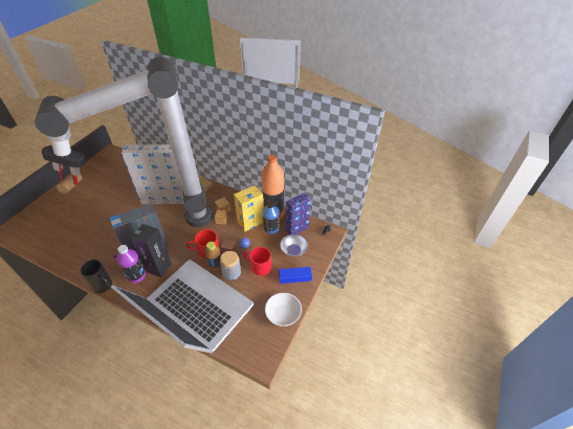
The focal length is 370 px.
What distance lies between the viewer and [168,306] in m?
1.300

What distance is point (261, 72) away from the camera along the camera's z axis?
8.948 ft

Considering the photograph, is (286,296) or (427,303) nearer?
(286,296)

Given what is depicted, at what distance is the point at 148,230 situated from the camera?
1271mm

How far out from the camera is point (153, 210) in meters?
1.353

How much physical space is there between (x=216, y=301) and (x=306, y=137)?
0.753m

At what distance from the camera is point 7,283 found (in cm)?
220.5

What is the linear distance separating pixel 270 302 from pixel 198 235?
39.4 cm

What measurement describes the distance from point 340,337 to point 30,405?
1547mm

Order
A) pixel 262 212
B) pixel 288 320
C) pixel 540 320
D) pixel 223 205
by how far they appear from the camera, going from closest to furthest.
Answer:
pixel 288 320 < pixel 262 212 < pixel 223 205 < pixel 540 320

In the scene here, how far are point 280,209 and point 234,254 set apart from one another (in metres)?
0.312

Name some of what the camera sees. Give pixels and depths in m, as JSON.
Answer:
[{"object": "bottle", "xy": [213, 255], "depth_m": 1.353}, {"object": "bowl", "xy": [283, 309], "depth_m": 1.306}, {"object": "laptop", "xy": [193, 307], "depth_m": 1.298}]

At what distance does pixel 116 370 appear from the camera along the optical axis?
1.871m

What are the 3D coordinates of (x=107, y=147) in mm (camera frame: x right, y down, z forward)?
(-935, -352, 1922)

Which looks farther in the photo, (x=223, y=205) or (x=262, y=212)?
(x=223, y=205)

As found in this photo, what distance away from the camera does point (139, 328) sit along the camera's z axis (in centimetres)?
202.6

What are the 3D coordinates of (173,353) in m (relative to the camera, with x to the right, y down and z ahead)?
(-0.591, 0.723, 1.936)

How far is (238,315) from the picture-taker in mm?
1279
